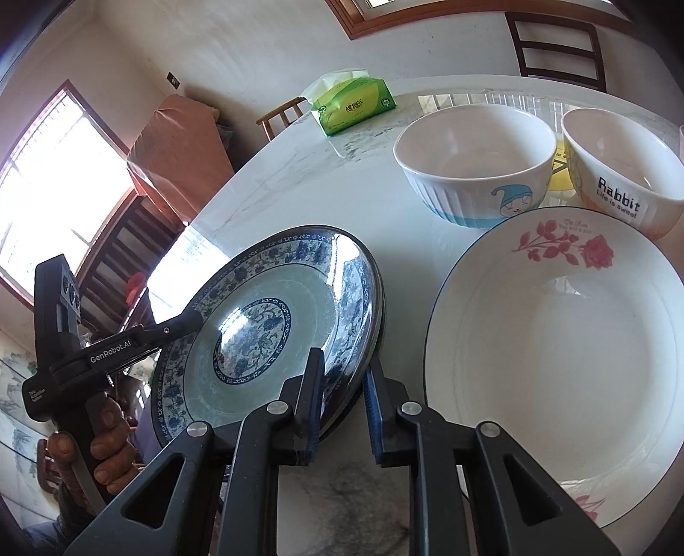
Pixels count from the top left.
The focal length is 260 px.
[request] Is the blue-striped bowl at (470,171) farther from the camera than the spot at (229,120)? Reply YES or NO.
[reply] NO
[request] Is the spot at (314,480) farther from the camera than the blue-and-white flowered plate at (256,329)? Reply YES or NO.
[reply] NO
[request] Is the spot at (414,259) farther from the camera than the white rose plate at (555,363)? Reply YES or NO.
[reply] YES
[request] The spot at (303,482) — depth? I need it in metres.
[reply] That's 0.127 metres.
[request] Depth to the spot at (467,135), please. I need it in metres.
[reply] 0.168 metres or so.
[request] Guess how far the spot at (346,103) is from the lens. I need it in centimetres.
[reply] 34.2 centimetres, roughly.
